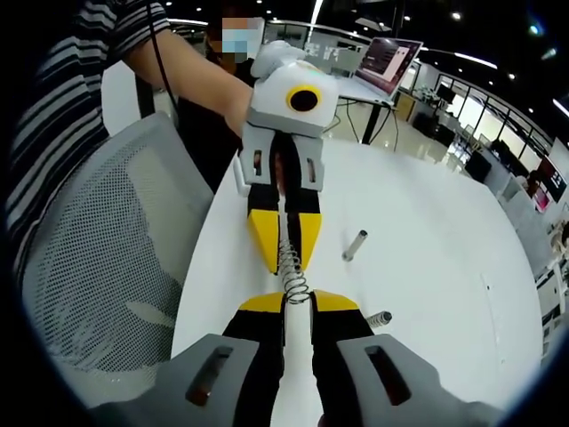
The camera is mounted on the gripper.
**Question:** What's the range from the camera to the point at (340, 255) in mm?
**Answer:** 259 mm.

**Question:** The point at (419, 180) is further than the point at (364, 235) by how much in mm?
**Answer:** 234 mm.

**Question:** how far away is the point at (436, 111) from the camera in this shot
[mm]
**Answer:** 3294 mm.

**Question:** Measure the straight-line distance from the point at (436, 111) to the point at (419, 180). [mm]
**Answer:** 5059 mm.

**Question:** What distance separates the point at (227, 244) from the camera in mm?
**Answer:** 249 mm.

**Question:** I'd like the distance from the camera to the point at (144, 296). [mm]
**Answer:** 156 mm.

**Question:** What's the range from the camera to the point at (229, 264) in mm?
**Answer:** 229 mm.

